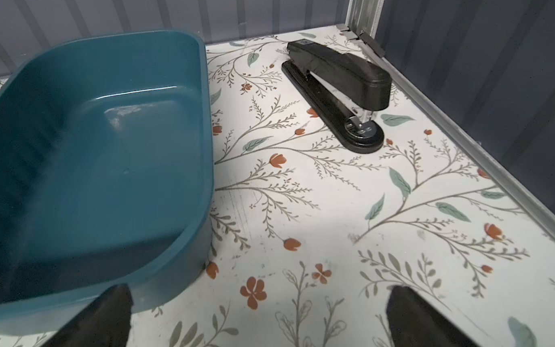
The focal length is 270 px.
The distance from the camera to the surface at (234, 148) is 25.8 cm.
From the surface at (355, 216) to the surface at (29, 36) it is 44.4 cm.
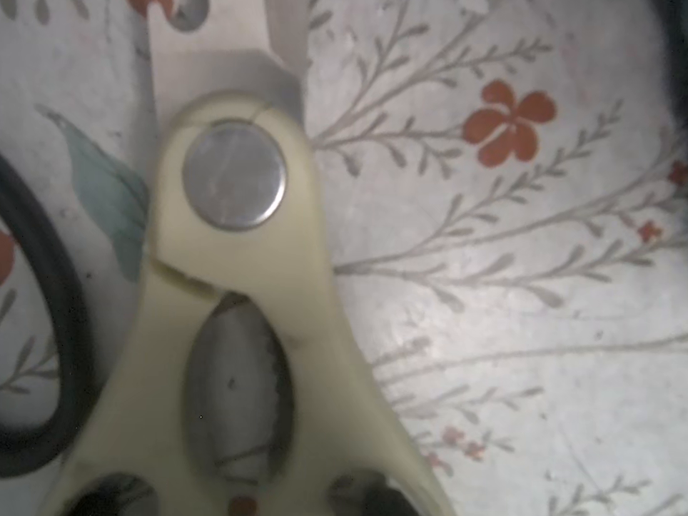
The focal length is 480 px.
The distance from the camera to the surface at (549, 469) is 10.6 cm.
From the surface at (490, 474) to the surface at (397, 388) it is 2.6 cm.
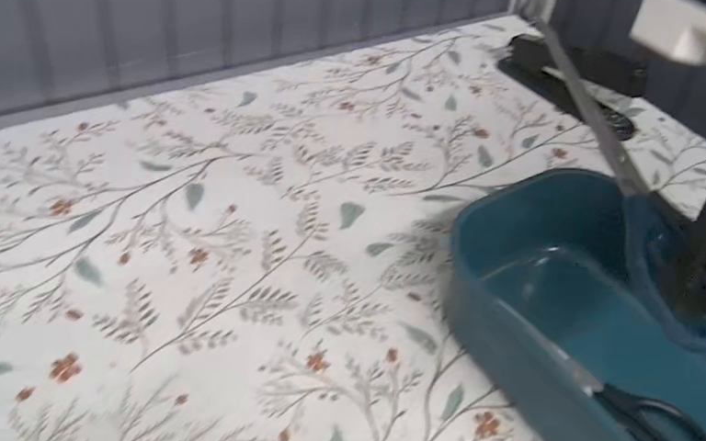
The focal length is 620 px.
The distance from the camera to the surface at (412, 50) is 67.4 cm.
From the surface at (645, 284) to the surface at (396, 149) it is 29.1 cm.
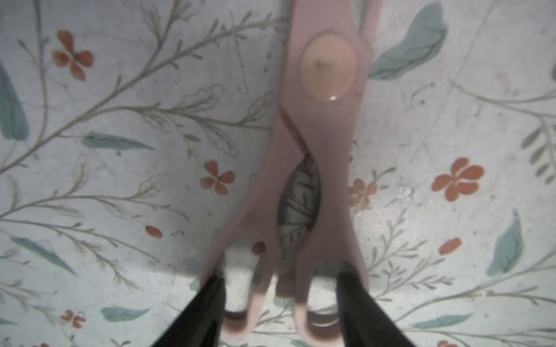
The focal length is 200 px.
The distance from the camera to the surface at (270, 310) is 10.5 cm.
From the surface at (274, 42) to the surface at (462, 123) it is 6.8 cm.
